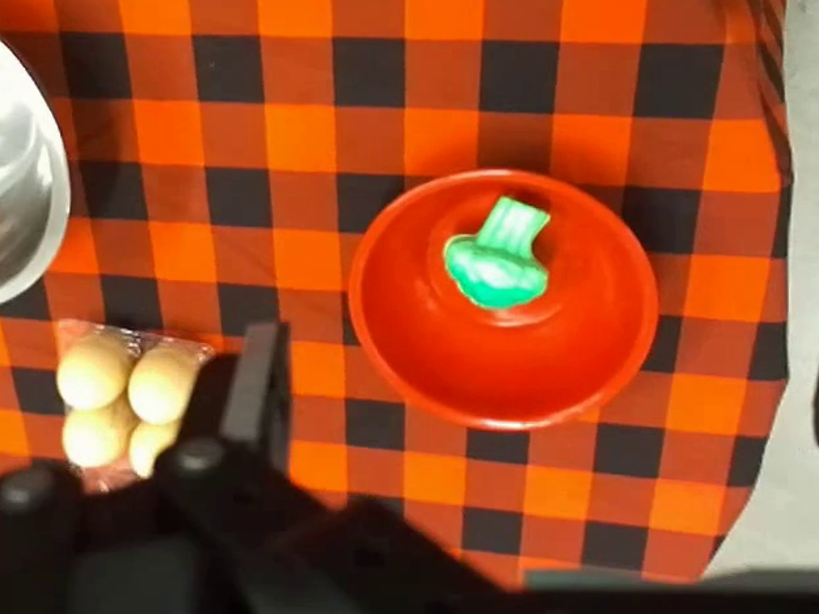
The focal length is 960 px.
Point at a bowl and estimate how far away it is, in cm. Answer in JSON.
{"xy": [485, 372], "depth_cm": 56.9}
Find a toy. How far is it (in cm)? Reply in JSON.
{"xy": [501, 271], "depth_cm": 51.2}
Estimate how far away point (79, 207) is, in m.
0.610
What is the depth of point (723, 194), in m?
0.518
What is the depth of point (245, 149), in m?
0.566
